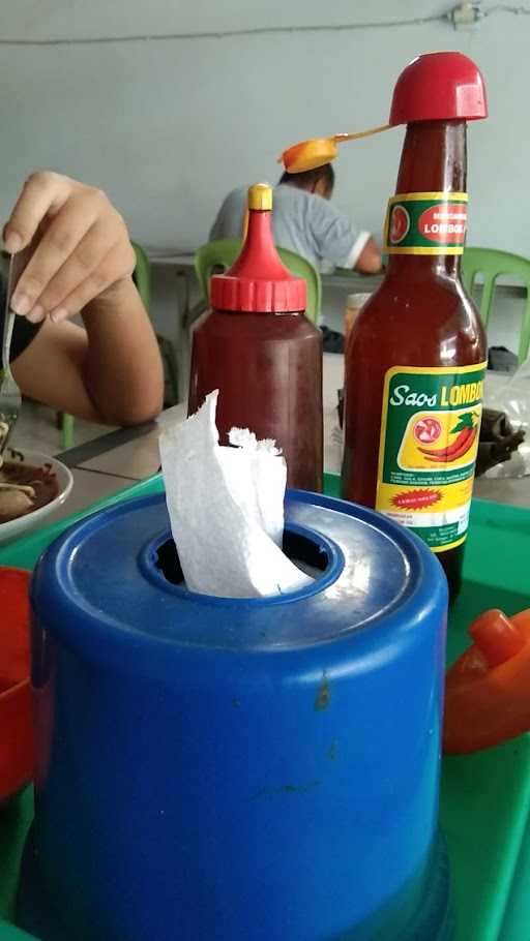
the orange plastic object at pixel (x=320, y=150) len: 6.3 cm
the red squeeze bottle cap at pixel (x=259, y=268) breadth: 4.9 cm
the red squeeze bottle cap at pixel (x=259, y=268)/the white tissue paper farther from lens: The red squeeze bottle cap
